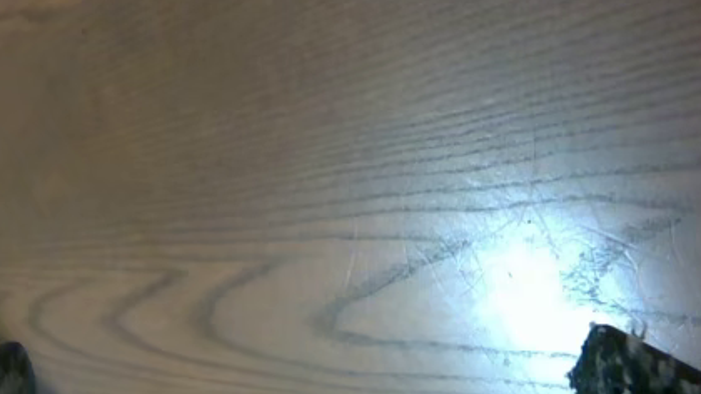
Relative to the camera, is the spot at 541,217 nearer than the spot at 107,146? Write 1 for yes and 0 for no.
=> 1
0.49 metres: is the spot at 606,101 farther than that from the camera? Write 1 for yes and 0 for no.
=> 0
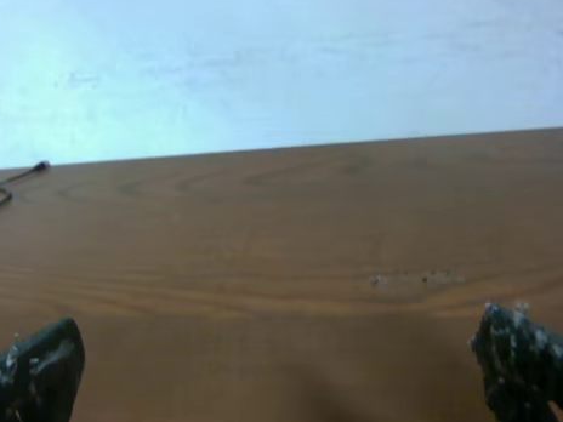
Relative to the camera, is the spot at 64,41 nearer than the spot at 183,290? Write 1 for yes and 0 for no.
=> 0
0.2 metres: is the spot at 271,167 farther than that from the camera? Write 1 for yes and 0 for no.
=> 1
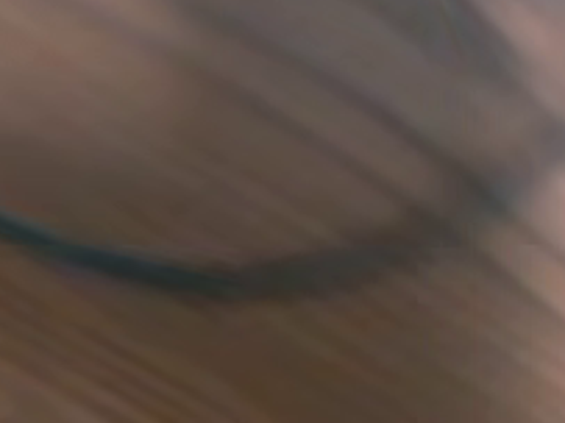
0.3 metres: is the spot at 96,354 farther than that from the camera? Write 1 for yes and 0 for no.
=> 0
